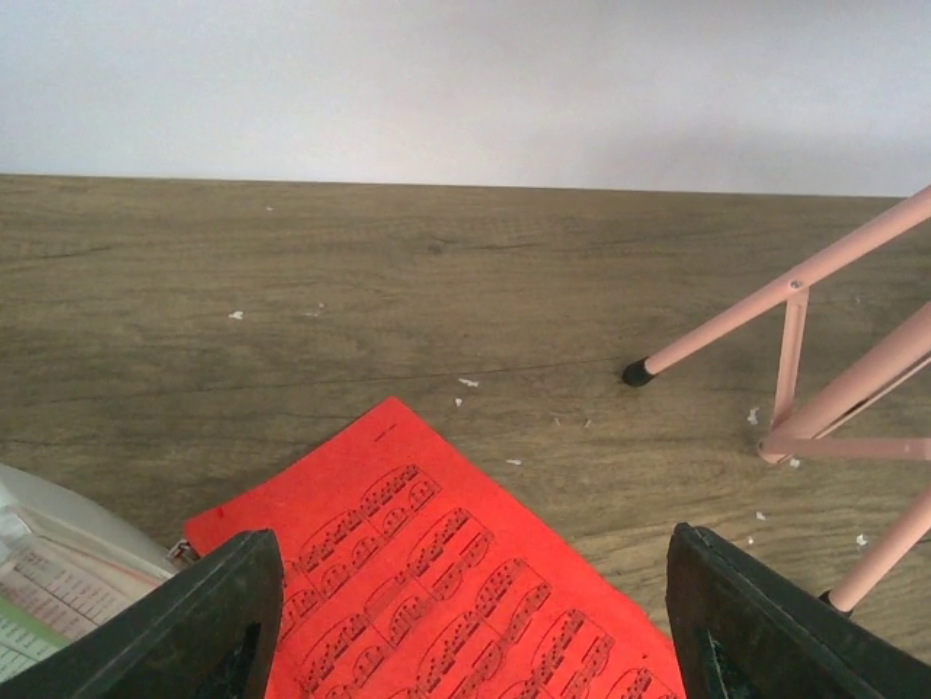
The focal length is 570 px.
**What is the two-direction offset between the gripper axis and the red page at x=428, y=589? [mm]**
Left: 26 mm / down: 197 mm

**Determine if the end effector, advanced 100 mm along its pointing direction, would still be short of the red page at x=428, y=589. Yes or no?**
Yes

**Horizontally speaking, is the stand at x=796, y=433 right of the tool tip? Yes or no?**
Yes

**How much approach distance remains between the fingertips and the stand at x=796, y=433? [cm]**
Approx. 26.7 cm

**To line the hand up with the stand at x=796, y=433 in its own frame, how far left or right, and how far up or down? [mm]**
Right: 228 mm / down: 146 mm

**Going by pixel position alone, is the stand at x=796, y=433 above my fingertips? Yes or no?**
Yes

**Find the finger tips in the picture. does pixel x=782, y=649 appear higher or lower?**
Lower

